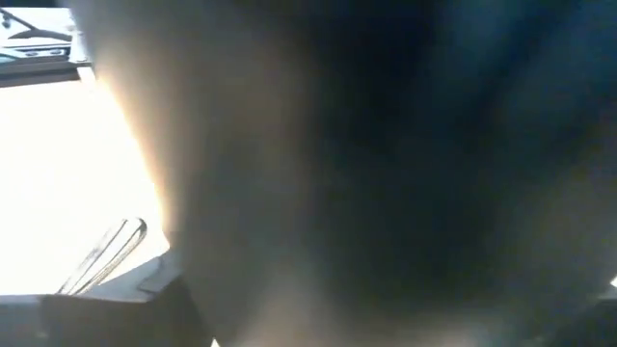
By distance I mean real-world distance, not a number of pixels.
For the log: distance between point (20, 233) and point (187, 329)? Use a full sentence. The direct distance between point (20, 233) and point (187, 329) works out to 0.163 m.
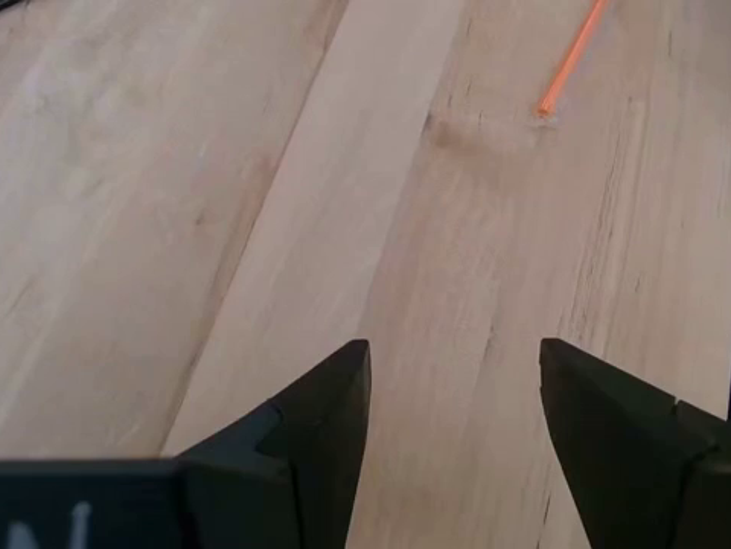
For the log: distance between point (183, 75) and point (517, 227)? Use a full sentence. The direct distance between point (183, 75) and point (517, 227) works out to 0.140 m.
